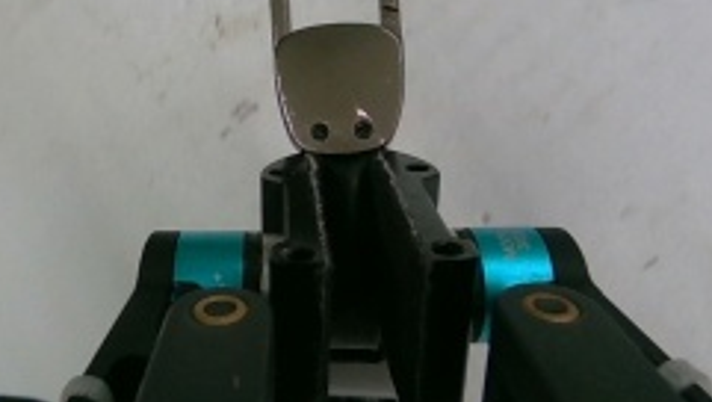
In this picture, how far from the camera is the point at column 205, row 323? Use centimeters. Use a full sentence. The point at column 205, row 323 has a depth from the camera of 6.9cm.
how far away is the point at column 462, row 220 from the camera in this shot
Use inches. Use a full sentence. In camera coordinates, the point at column 462, row 220 has a depth of 7.7in.
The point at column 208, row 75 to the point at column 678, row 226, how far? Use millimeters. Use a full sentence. The 3D distance between the point at column 208, row 75 and the point at column 678, row 226 comes to 148mm.
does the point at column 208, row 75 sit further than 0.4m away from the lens Nope.
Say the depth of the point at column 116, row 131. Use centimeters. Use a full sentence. Looking through the camera, the point at column 116, row 131 is about 21.1cm away.
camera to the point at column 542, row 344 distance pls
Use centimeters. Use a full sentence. The camera sees the point at column 542, row 344 at a depth of 7.0cm.
